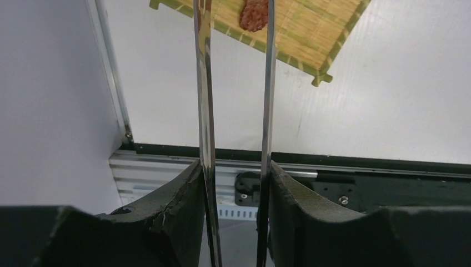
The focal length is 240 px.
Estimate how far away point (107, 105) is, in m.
0.372
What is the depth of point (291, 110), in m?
0.331
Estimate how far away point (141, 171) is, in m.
0.408
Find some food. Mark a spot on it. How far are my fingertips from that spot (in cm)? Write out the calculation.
Where the fingertips would meet: at (235, 166), depth ≈ 14.9 cm
Food: at (254, 15), depth ≈ 25.4 cm
Ahead = object depth - fingertip depth = 25.4 - 14.9 = 10.5 cm
Right of the fingertips ≈ 1.8 cm
Down from the fingertips ≈ -14.6 cm
Straight-line distance = √(ahead² + right² + down²) = √(10.5² + 1.8² + (-14.6)²) = 18.1 cm
